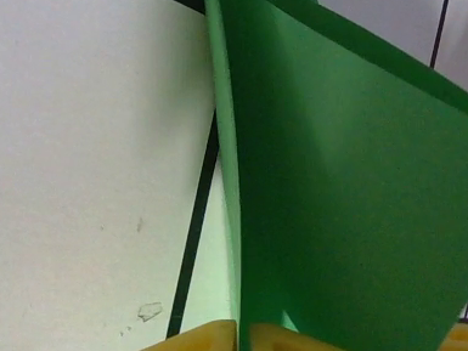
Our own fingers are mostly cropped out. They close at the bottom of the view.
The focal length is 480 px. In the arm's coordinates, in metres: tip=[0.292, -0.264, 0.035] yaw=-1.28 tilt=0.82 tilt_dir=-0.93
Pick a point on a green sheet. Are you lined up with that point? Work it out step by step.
Green sheet: at (379, 187)
Where the gripper would land if lowered straight down: (162, 300)
Error right in the picture ~ 0.007 m
Error up in the picture ~ 0.034 m
Picture right, in the arm's axes = (cos(yaw), sin(yaw)) = (cos(-1.28), sin(-1.28)) = (0.287, -0.958)
Picture up, in the arm's axes = (-sin(yaw), cos(yaw)) = (0.958, 0.287)
Move = error right * picture right + error up * picture up = 0.007 * (0.287, -0.958) + 0.034 * (0.958, 0.287) = (0.035, 0.003) m
New position = tip + move = (0.292, -0.264) + (0.035, 0.003) = (0.327, -0.261) m
Length of the move = sqrt(0.035**2 + 0.003**2) = 0.035 m
Lined up (within 0.02 m)? 0.035 >= 0.02, so no
